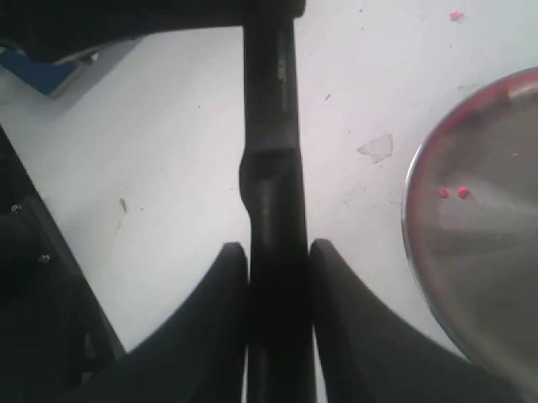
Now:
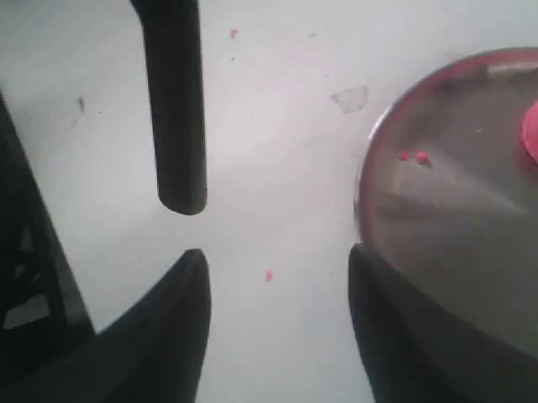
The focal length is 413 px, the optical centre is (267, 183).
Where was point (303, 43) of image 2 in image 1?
[319, 105]
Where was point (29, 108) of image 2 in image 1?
[76, 219]
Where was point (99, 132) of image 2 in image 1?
[144, 228]
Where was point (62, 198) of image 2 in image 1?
[120, 300]
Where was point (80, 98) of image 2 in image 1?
[121, 199]
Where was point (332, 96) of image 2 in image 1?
[358, 150]
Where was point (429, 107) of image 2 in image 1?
[457, 141]
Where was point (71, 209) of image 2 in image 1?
[129, 309]
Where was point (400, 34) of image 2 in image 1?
[409, 78]
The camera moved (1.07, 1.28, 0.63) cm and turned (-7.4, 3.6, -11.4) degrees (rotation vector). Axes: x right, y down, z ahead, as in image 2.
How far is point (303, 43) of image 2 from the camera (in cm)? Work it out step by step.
Same point in image 1: (319, 105)
Lens distortion: small
Without the rotation = (319, 105) rotated by (7.4, -3.6, 11.4) degrees = (314, 59)
Parallax in y = 59 - 43 = 16 px
Pixels from centre = 59 - 183 = -124 px
Depth = (focal length * move down - pixels from centre * move ahead) / parallax = (413 * 1.28 - (-124) * 0.63) / 16 = (528.64 - (-78.12)) / 16 = 606.76 / 16 = 37.9 cm
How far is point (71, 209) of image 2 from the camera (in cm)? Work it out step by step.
Same point in image 1: (129, 309)
Lens distortion: small
Without the rotation = (129, 309) rotated by (7.4, -3.6, 11.4) degrees = (87, 223)
Parallax in x = 87 - 71 = 16 px
Pixels from centre = 87 - 267 = -180 px
Depth = (focal length * move right - pixels from centre * move ahead) / parallax = (413 * 1.07 - (-180) * 0.63) / 16 = (441.91 - (-113.4)) / 16 = 555.31 / 16 = 34.7 cm
